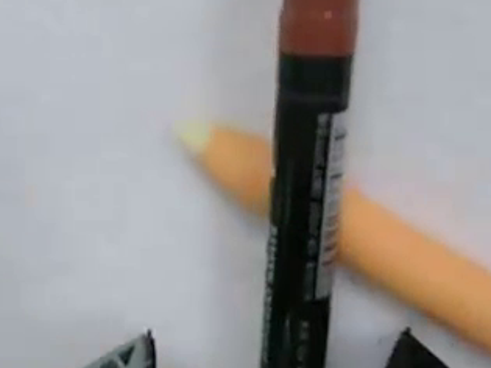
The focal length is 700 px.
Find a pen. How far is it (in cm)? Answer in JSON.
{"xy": [318, 17], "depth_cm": 10.6}
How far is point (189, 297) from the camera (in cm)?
14.9
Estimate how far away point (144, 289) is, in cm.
15.1
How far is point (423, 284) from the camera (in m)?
0.128
